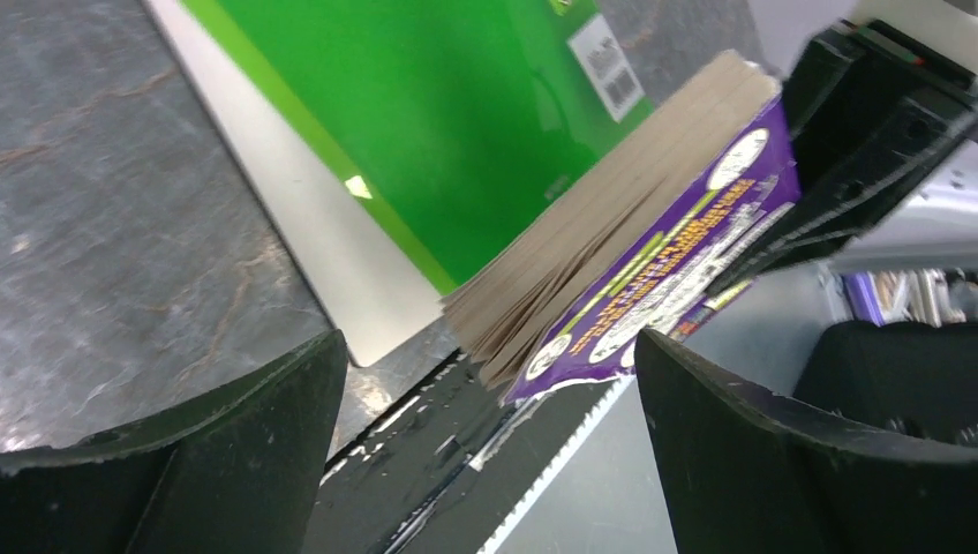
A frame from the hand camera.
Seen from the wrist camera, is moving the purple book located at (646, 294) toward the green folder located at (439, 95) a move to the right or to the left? left
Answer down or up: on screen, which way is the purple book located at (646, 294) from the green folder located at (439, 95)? down
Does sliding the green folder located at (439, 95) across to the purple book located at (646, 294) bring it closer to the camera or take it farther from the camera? closer
